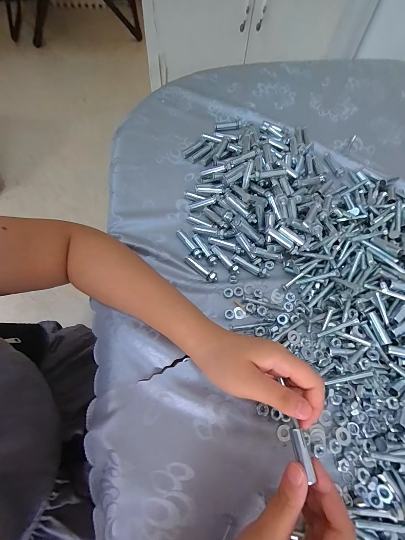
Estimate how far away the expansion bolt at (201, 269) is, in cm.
34.3
